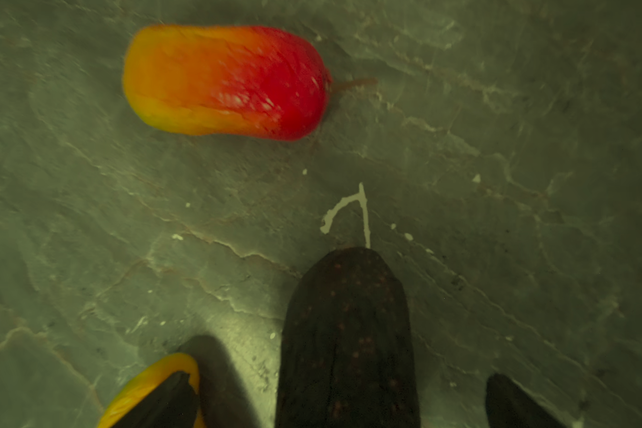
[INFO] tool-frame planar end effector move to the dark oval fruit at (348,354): right 2 mm / up 14 mm
